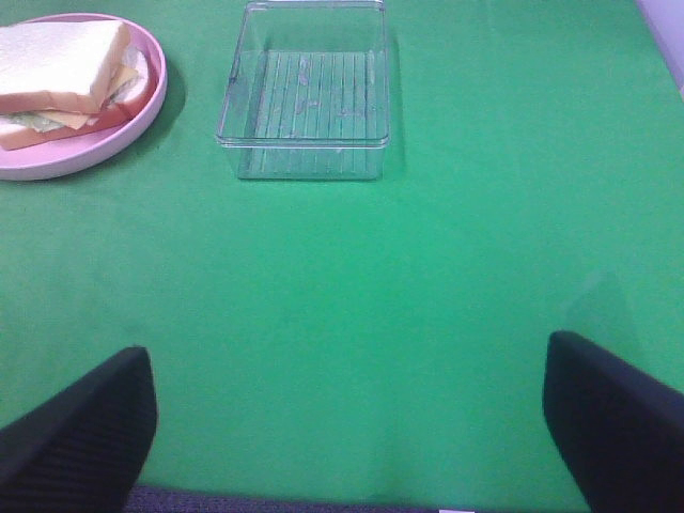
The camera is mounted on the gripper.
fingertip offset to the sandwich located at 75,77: 21.3 centimeters left; 3.7 centimeters up; 36.7 centimeters forward.
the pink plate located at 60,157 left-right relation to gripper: Left.
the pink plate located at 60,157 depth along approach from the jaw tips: 32.2 centimeters.
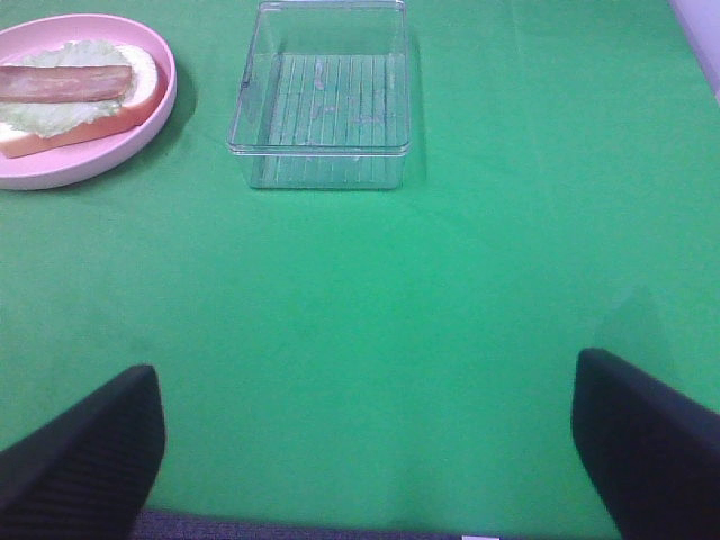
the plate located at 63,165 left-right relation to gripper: Left.
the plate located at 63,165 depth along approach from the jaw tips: 32.2 centimeters.
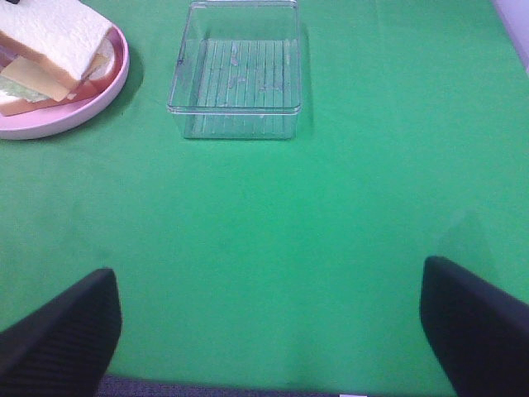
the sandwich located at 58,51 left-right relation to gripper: Left.
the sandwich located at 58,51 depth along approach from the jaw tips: 36.2 centimeters.
